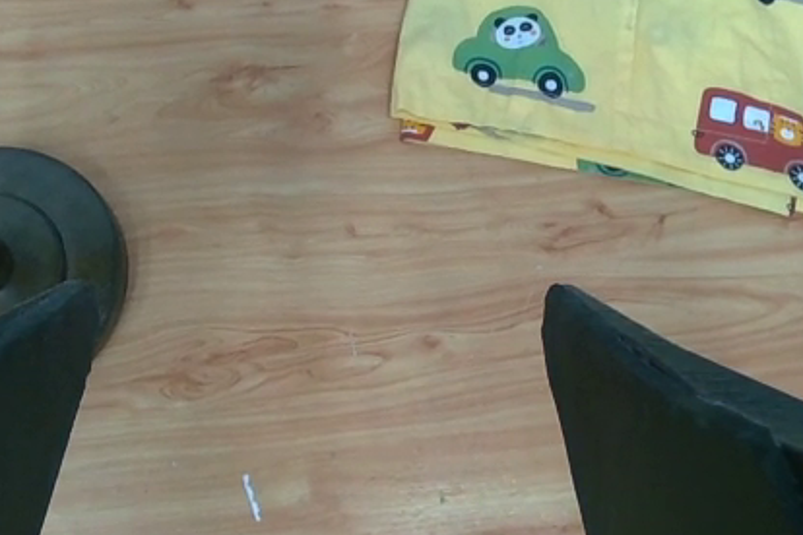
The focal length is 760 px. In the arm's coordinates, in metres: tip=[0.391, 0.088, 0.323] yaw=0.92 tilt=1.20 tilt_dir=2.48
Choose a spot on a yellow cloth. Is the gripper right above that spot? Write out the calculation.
Yellow cloth: at (569, 41)
Spot straight below the gripper: (319, 412)
Gap right in the image ≈ 0.165 m
Gap up in the image ≈ 0.241 m
Image right, in the arm's axes = (cos(yaw), sin(yaw)) = (cos(0.92), sin(0.92)) = (0.606, 0.796)
Image up, in the arm's axes = (-sin(yaw), cos(yaw)) = (-0.796, 0.606)
Move = gap right × image right + gap up × image up = 0.165 × (0.606, 0.796) + 0.241 × (-0.796, 0.606) = (-0.092, 0.277) m
New position = tip + move = (0.391, 0.088) + (-0.092, 0.277) = (0.299, 0.365) m
Length of the move = √((-0.092)² + 0.277²) = 0.292 m
Lined up (within 0.02 m)? 0.292 ≥ 0.02, so no
